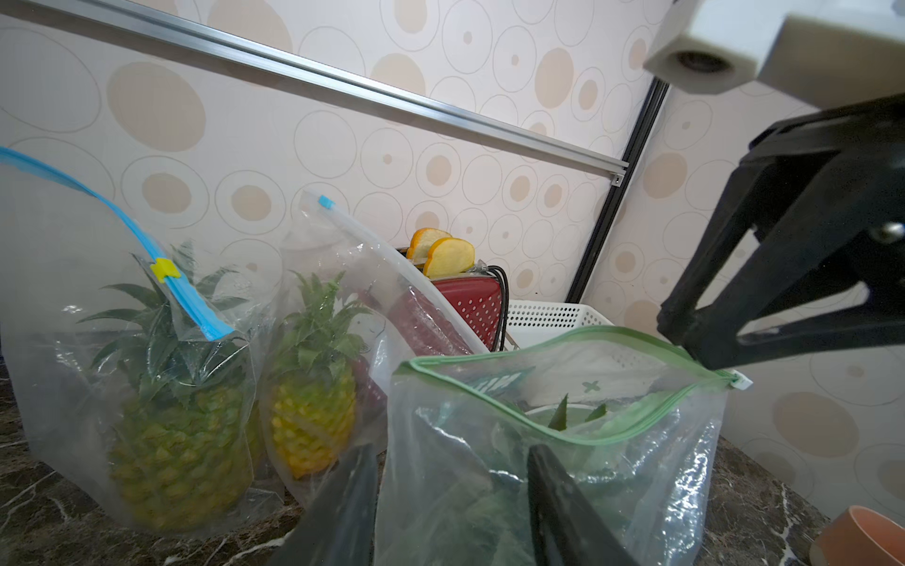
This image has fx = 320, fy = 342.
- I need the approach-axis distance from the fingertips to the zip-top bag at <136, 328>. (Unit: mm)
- about 131 millimetres
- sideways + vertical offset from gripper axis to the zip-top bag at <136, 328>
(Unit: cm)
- 23.0 centimetres to the left and 4.5 centimetres down
